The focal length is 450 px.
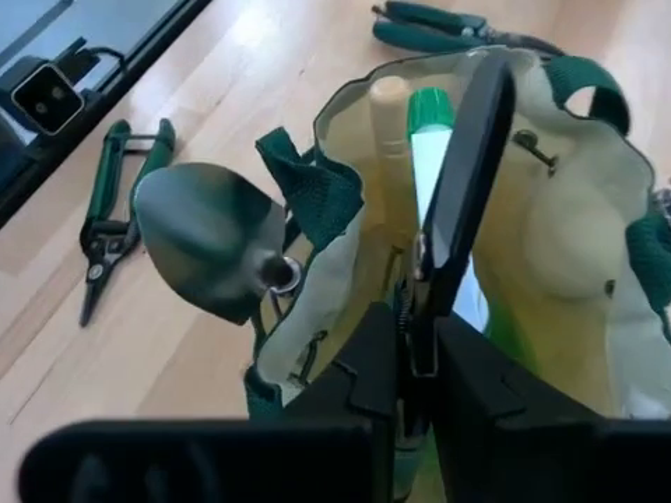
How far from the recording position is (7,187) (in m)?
0.377

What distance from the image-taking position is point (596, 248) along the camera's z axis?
0.424 feet

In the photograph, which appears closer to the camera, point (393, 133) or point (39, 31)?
point (393, 133)

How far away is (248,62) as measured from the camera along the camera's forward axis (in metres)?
0.412

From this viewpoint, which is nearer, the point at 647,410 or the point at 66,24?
the point at 647,410

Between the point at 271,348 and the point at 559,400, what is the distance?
0.294 feet

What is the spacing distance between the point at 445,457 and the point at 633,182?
10.5cm

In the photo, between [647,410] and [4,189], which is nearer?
[647,410]

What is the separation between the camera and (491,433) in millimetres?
60

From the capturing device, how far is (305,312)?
13.7 cm

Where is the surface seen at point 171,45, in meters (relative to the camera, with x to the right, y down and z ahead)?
(-0.155, -0.196, 0.440)

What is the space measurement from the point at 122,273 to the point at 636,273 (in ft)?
1.019

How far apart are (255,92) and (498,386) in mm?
373

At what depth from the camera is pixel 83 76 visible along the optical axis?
39.6 cm

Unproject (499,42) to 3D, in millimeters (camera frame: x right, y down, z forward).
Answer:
(137, -174, 364)

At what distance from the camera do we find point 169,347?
29.5cm

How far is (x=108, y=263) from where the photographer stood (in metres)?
0.326
